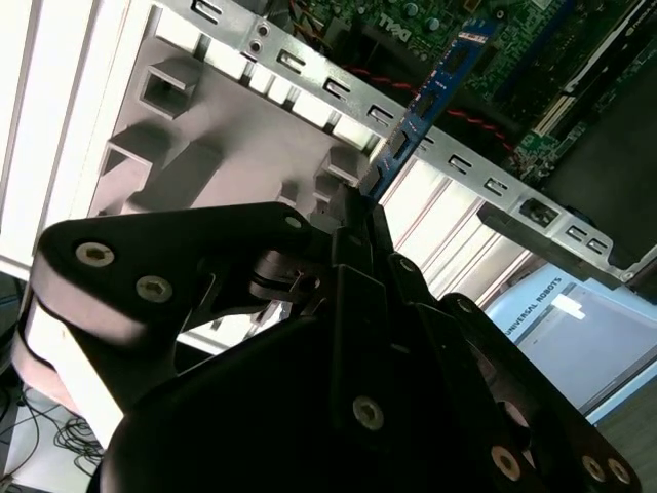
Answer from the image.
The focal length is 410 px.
Q: Please compare the ram near <436, 92> and the motherboard near <513, 61> and say which is nearer to the camera.
A: The ram
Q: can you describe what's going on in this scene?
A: a black robot gripper is holding a thin blue circuit board stick near an open metal case with green circuit boards inside. next to it is a grey plate with raised blocks on a bright, ridged surface. a light blue panel reading "universal robots" sits off to the right, and some loose black cables are at the bottom left.
Q: The surface at <29, 42> and the surface at <36, 180>: which one is nearer to the camera?
A: The surface at <29, 42>
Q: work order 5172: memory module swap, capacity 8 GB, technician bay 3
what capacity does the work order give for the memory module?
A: the work order gives a capacity of 8 GB.
Q: Find the depth of the surface at <208, 260>.
A: Approx. 0.090 m
Q: please estimate depth for the surface at <458, 397>
A: Approx. 0.075 m
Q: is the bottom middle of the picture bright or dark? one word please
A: dark
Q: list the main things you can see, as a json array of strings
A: ["black gripper", "blue memory stick", "green circuit boards", "slotted metal case edge", "grey plate with raised blocks", "red twisted wire", "universal robots panel", "black cables"]
